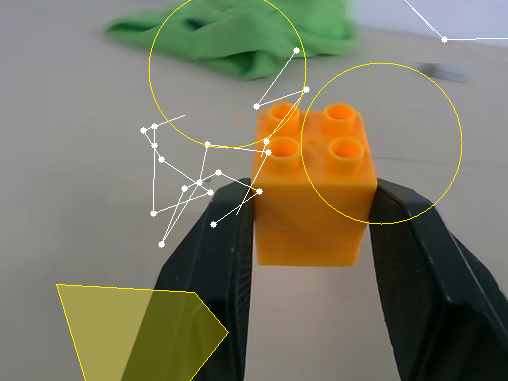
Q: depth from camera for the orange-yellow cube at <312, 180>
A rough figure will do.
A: Around 9 centimetres
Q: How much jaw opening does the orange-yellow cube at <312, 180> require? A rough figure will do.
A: Around 3 centimetres
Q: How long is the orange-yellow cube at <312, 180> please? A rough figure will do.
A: Around 5 centimetres
